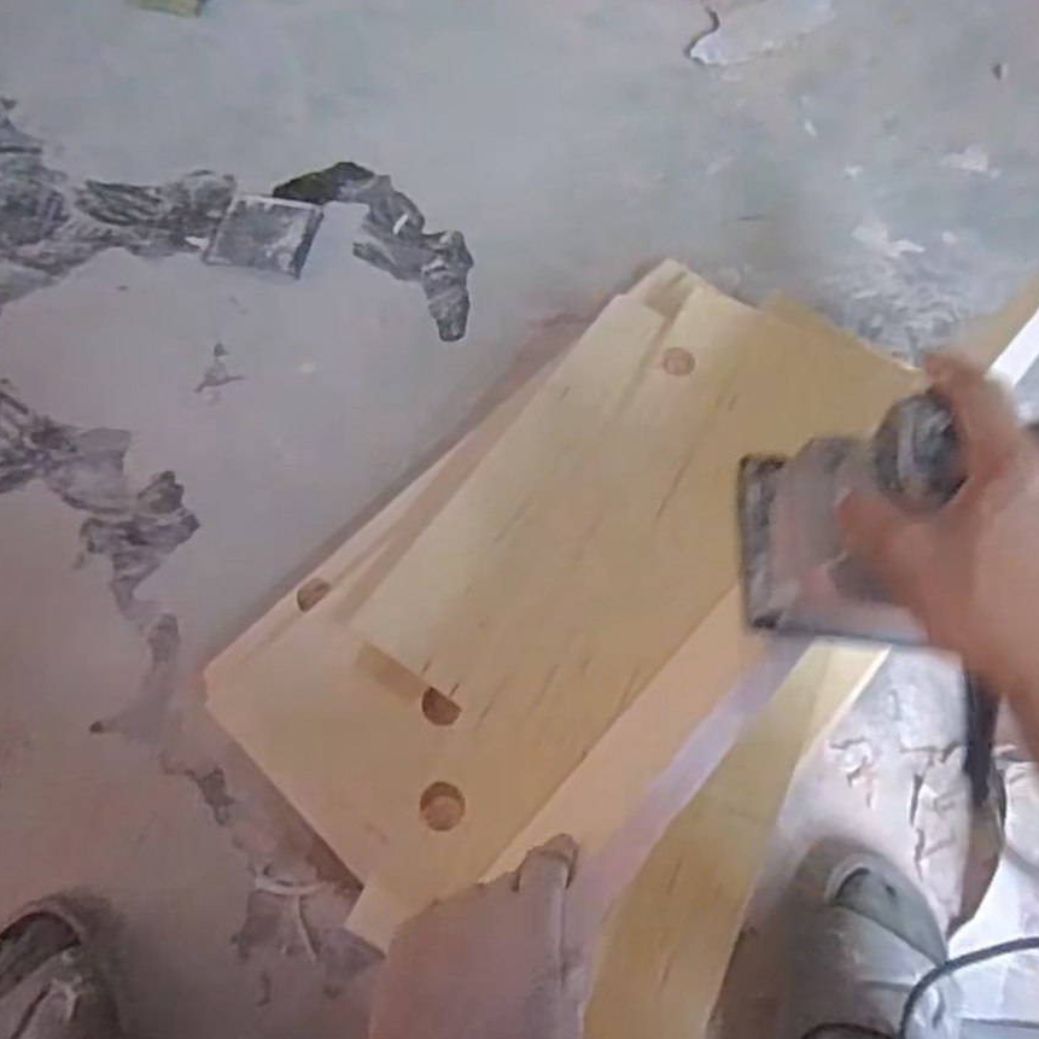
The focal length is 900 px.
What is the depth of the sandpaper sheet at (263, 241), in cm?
110.4
